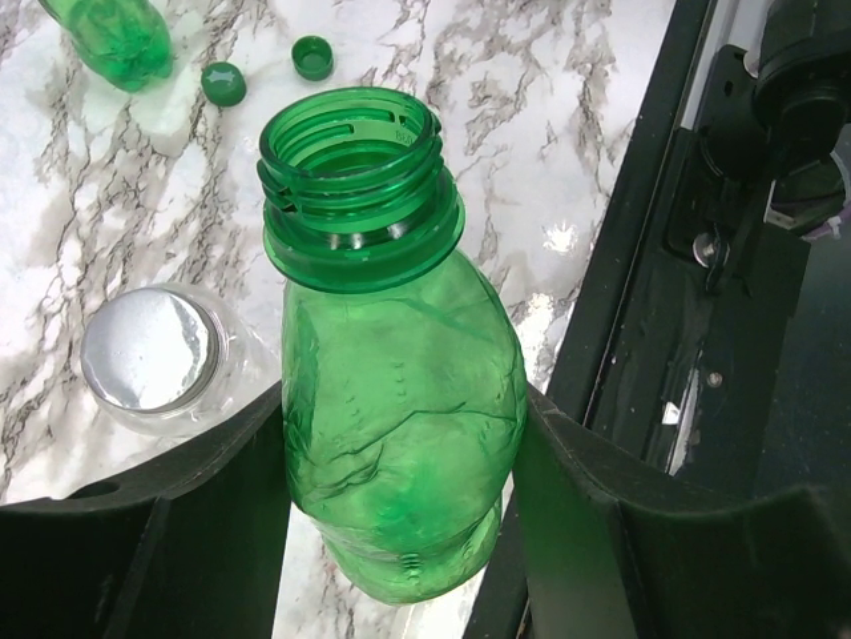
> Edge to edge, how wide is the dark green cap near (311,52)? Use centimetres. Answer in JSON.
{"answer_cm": 2.9}
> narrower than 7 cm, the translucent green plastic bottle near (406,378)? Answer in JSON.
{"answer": true}
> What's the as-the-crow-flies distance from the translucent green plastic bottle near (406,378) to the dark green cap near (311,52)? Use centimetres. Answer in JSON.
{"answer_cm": 36.6}
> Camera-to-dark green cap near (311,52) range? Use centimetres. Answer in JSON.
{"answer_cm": 38.4}
